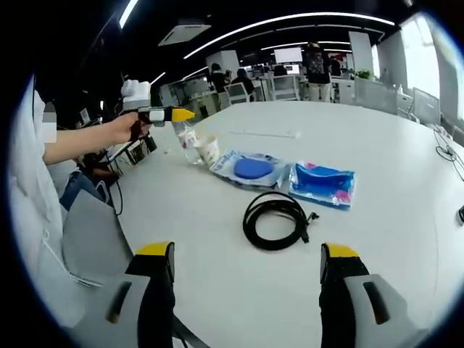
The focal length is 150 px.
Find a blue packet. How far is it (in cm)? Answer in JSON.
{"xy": [326, 186], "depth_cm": 27.5}
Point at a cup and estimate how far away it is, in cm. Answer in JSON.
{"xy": [206, 146], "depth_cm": 40.7}
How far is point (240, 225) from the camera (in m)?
0.27
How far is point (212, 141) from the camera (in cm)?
43.4
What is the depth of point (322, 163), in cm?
35.3
